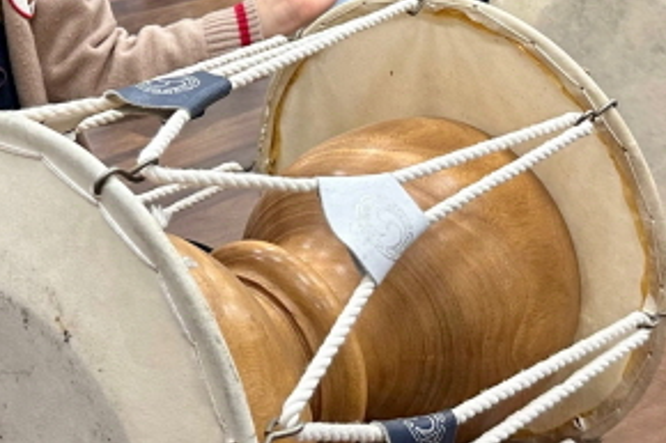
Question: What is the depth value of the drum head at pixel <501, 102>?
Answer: 1.705 m, roughly.

